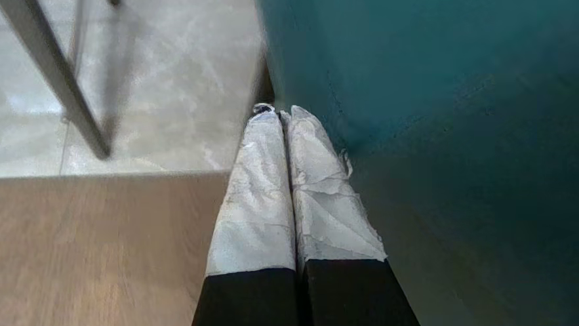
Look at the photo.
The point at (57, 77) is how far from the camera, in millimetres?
566 mm
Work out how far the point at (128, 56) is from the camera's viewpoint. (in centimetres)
90.8 cm
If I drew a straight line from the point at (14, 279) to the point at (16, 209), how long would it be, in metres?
0.127 m
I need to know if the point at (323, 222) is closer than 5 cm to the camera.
no
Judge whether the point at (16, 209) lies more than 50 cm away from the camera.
yes
